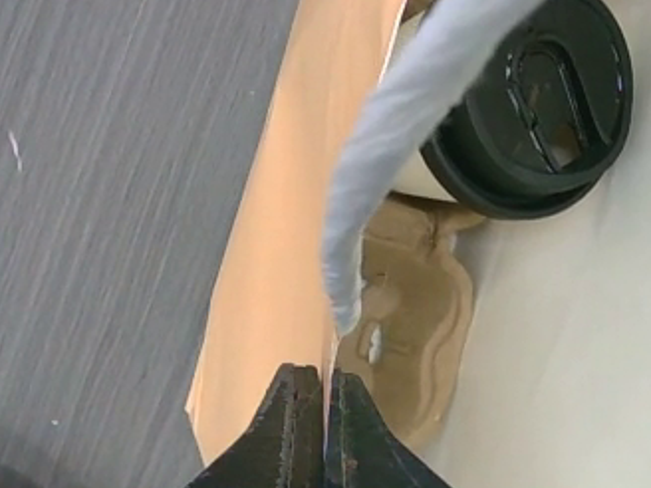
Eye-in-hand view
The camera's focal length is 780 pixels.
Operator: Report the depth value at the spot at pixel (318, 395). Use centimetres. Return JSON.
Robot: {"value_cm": 12.2}
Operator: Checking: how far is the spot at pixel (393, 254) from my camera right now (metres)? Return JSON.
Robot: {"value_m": 0.338}
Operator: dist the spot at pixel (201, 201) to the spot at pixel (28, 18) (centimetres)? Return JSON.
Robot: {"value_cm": 15.3}
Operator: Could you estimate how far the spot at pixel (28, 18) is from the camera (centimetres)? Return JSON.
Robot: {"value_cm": 46.3}
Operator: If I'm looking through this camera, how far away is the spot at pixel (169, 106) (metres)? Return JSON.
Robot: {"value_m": 0.441}
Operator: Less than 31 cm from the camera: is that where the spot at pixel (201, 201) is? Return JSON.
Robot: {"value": false}
